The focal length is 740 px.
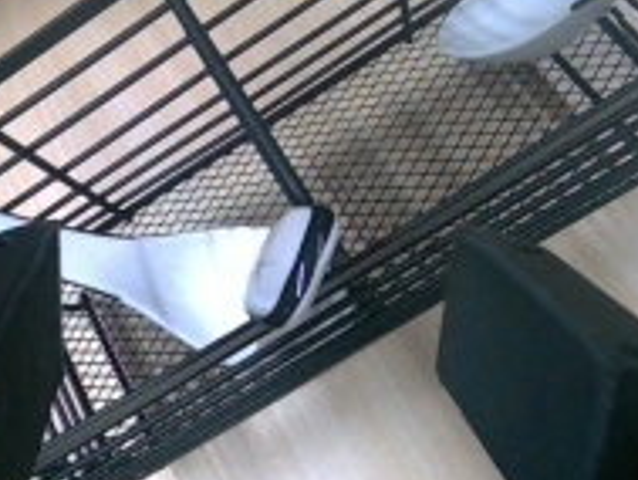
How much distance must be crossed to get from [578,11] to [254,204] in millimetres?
124

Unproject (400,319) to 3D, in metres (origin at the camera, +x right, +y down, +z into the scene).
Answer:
(0.022, 0.023, 0.223)

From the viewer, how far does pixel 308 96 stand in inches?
10.75

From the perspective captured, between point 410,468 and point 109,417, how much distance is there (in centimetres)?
13.8

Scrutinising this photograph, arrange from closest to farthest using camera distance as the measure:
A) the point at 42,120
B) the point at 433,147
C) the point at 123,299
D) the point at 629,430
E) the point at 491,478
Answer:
the point at 629,430, the point at 123,299, the point at 491,478, the point at 433,147, the point at 42,120

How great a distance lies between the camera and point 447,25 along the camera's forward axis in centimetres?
22.4

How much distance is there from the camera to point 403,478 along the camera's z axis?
0.24 meters

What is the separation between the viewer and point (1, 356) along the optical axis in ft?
0.24

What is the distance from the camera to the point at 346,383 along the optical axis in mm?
252

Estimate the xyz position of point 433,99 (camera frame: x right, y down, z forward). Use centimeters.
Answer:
(3.9, -4.9, 26.9)

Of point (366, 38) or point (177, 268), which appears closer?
point (177, 268)

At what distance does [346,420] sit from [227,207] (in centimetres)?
8.5

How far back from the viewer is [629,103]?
12.8cm

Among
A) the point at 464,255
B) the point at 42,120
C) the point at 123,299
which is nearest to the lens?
the point at 464,255

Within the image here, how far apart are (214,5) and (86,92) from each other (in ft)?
0.21

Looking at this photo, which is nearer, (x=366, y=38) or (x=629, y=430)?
(x=629, y=430)

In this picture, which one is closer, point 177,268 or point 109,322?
point 177,268

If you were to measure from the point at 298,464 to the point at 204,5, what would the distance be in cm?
17.8

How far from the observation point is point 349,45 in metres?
0.28

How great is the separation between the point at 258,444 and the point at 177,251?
82 mm

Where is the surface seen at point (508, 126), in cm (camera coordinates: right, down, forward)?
(6.2, -3.8, 26.3)

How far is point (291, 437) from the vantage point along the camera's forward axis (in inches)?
9.85

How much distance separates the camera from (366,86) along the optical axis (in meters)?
0.27
